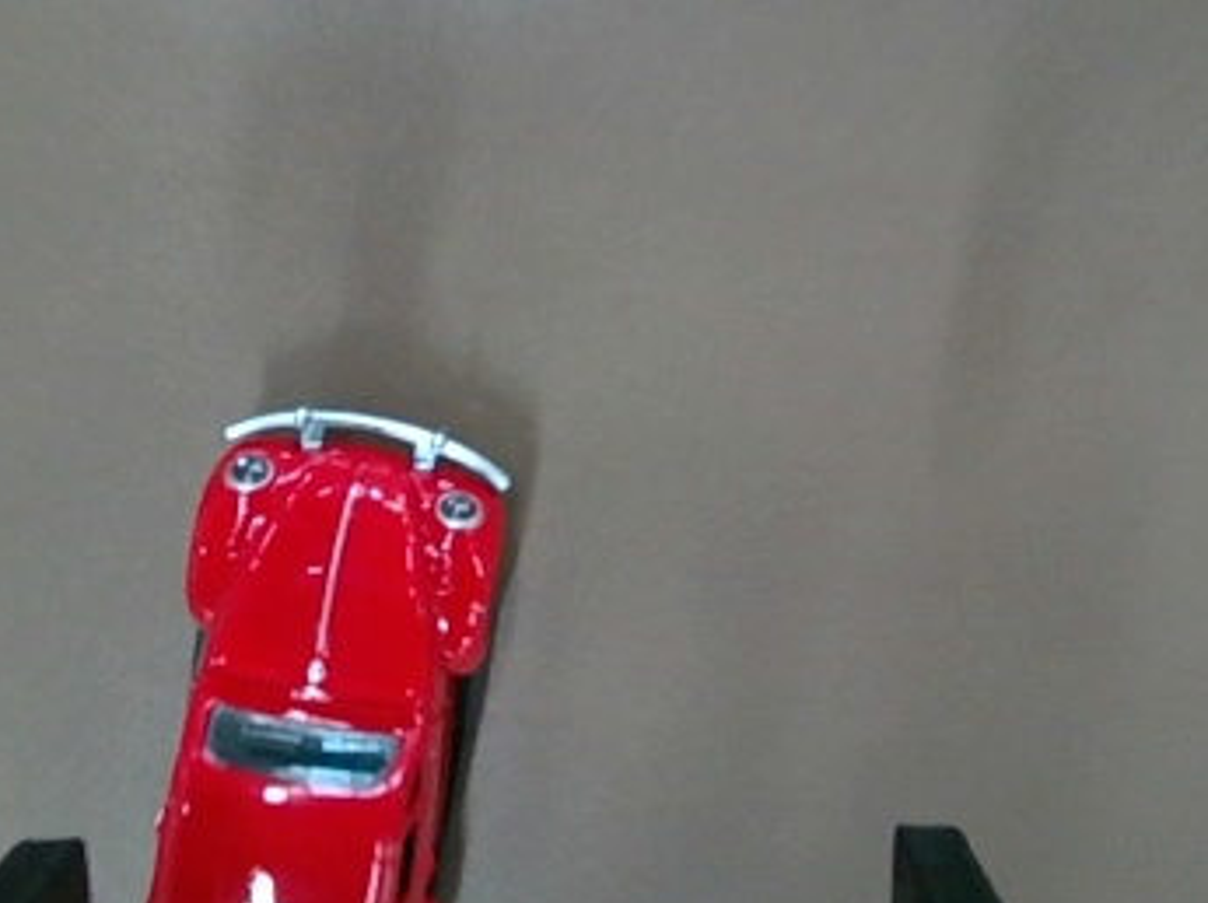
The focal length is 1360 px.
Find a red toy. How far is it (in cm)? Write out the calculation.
Location: (344, 561)
Edges: (184, 746), (447, 788)
Span in pixels = √((447 − 184)² + (788 − 746)²) = 266 px
Real span ≈ 3.8 cm
Distance from the camera = focal length × real span / span in pixels = 1360 × 3.8 / 266 = 19.4 cm
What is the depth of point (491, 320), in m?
0.210
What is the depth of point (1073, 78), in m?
0.205
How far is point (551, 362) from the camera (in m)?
0.211
